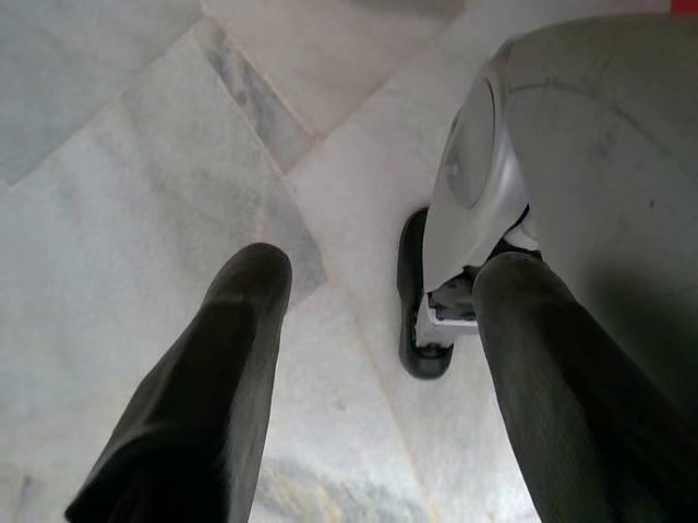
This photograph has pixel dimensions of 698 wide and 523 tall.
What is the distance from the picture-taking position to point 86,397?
0.58 m

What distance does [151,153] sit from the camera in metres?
0.55

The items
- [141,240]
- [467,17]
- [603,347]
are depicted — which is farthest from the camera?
[141,240]

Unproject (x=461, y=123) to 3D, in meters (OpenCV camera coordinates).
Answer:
(0.065, -0.080, 0.256)

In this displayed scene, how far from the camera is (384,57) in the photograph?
517 millimetres

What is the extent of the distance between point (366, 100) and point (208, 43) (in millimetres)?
202

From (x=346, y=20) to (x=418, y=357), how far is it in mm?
404

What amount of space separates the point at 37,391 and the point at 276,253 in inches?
25.25

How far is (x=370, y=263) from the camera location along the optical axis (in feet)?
1.78

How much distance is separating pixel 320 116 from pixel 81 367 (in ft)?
1.46

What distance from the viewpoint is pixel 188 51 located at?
532mm

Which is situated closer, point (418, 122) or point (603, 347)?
point (603, 347)

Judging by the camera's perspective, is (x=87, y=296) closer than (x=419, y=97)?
No

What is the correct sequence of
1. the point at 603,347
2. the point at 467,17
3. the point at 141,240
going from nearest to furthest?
the point at 603,347, the point at 467,17, the point at 141,240

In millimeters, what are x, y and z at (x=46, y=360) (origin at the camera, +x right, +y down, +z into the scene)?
(-395, 127, 578)

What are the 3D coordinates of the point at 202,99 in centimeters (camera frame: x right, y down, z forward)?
(-17.8, -19.7, 53.7)

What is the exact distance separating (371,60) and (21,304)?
53.7 cm

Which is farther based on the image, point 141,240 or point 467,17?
point 141,240

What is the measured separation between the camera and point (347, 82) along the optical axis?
1.714 feet

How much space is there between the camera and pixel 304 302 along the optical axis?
1.805ft

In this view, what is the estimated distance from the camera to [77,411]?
582 millimetres

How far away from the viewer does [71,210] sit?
559 mm

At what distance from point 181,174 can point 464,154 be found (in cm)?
40.6
